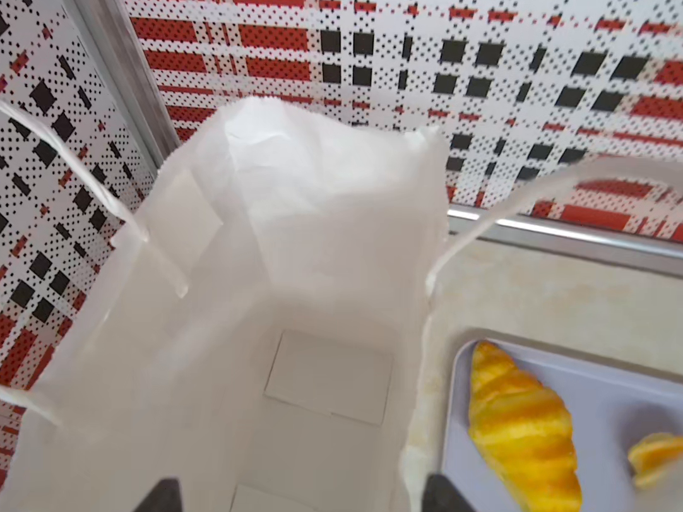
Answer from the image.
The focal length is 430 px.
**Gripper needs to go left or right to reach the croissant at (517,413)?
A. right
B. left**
A

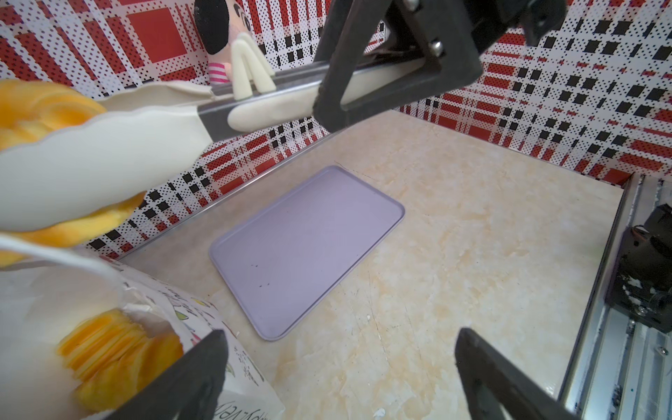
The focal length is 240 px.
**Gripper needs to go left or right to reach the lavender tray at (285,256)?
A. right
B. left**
B

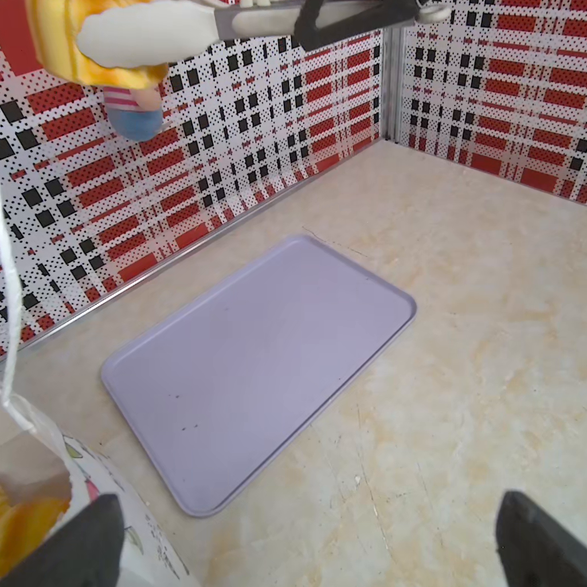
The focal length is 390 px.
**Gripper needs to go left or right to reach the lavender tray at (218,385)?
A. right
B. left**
B

